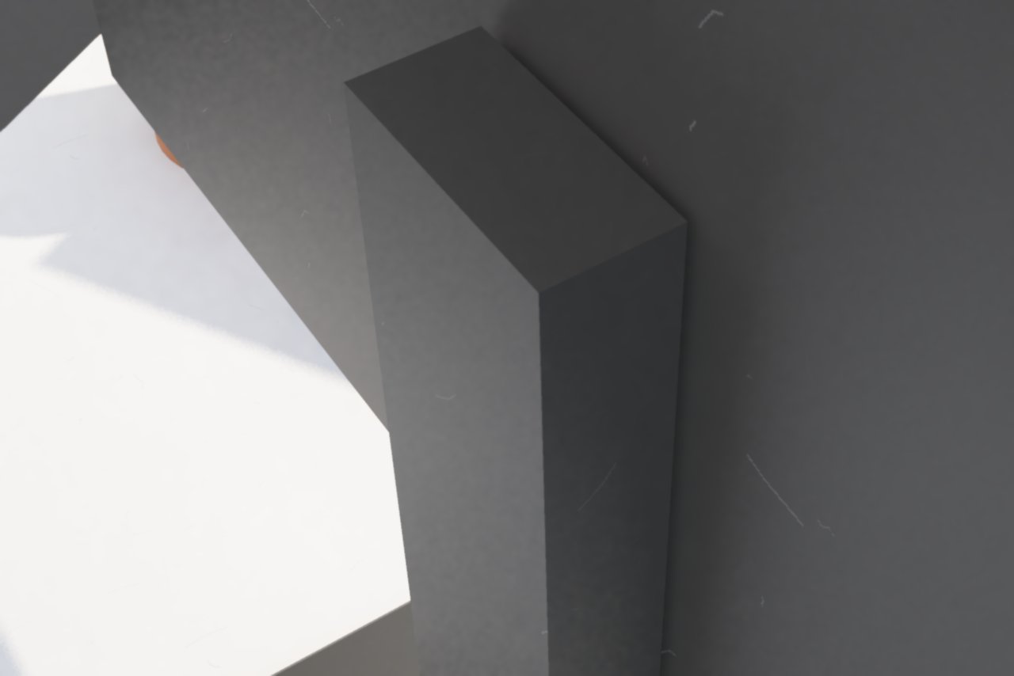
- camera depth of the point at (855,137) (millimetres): 200
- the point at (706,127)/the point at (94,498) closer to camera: point at (706,127)
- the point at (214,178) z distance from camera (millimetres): 472
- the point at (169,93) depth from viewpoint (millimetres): 474
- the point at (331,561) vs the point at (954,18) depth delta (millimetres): 370
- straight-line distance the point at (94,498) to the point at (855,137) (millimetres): 414
